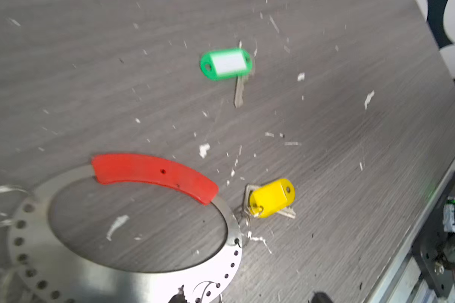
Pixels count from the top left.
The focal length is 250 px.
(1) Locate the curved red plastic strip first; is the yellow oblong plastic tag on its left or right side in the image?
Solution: right
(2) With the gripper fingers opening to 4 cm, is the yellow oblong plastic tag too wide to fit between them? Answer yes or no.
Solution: no
